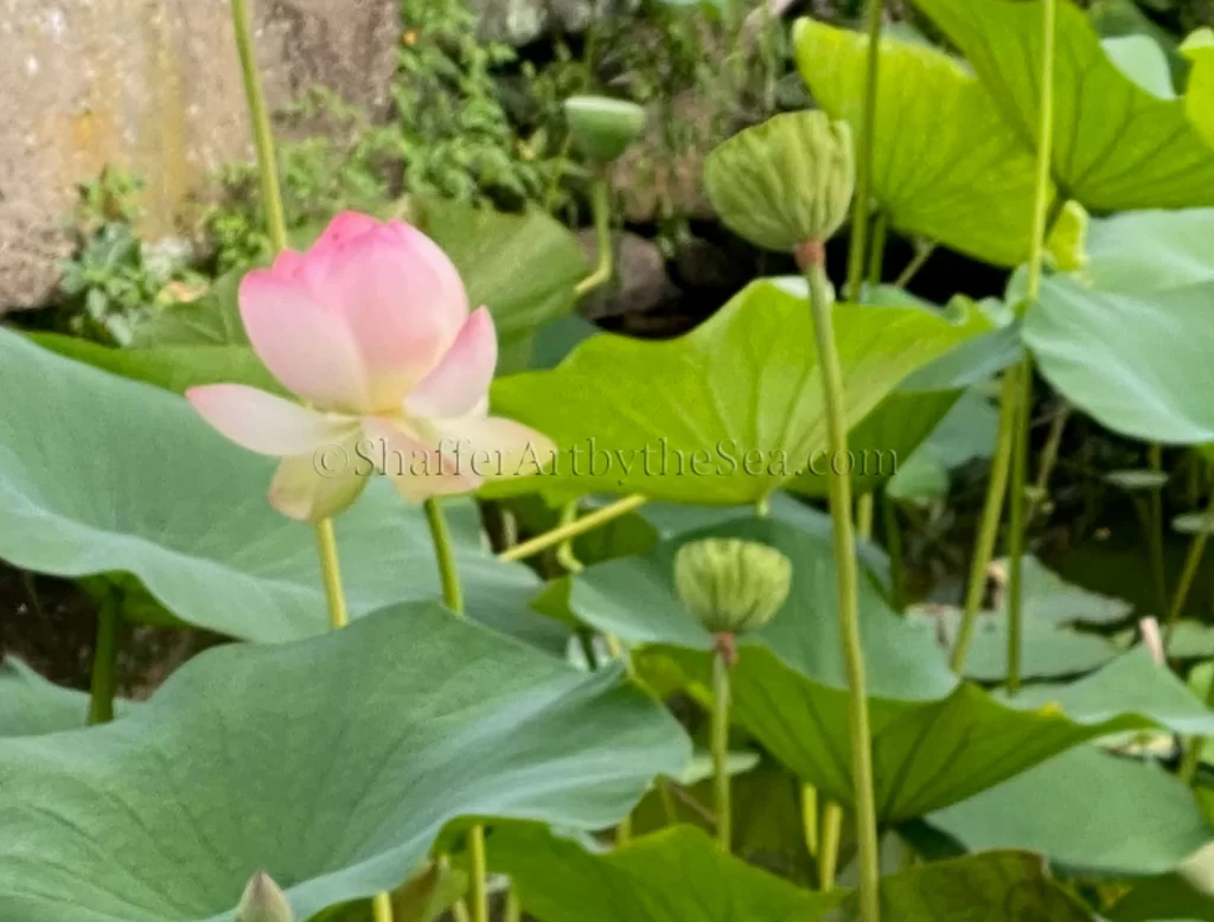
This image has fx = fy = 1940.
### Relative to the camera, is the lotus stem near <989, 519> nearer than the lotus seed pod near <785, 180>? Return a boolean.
False

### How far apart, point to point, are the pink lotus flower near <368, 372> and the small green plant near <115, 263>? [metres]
Roughly 1.2 m

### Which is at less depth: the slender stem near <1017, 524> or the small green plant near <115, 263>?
The slender stem

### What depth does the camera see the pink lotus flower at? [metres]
Roughly 1.1 m

